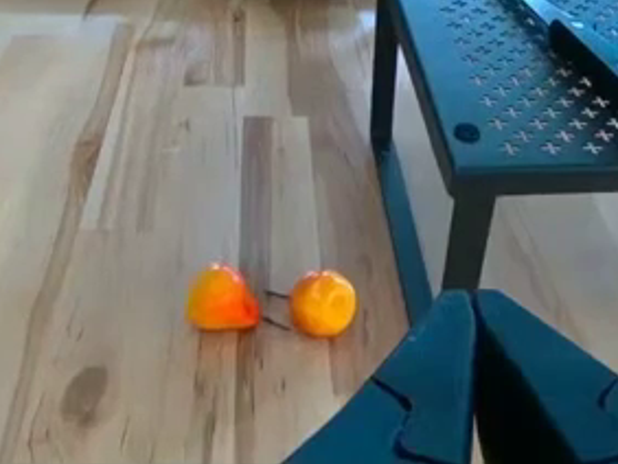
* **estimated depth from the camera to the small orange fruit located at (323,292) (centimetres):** 34
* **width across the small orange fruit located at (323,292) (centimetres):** 3
